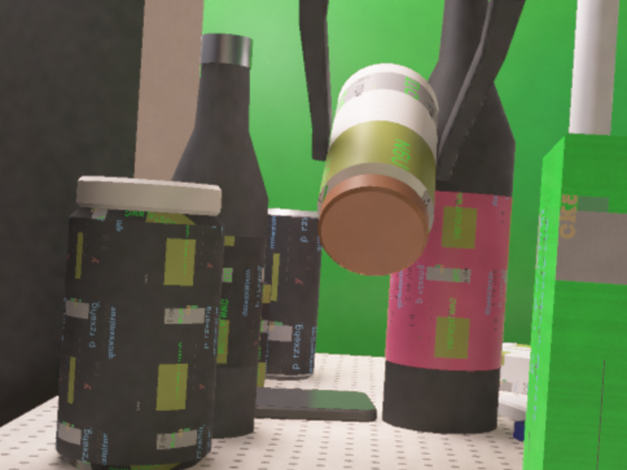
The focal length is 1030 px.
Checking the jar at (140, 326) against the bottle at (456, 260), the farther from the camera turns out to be the bottle.
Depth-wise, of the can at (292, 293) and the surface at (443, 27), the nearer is the surface at (443, 27).
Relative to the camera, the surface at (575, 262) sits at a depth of 21.5 centimeters.
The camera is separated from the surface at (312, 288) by 81.4 centimeters.
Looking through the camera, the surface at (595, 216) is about 21.5 centimeters away.
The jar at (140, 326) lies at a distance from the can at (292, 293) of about 32.0 centimeters.
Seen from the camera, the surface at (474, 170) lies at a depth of 62.8 centimeters.
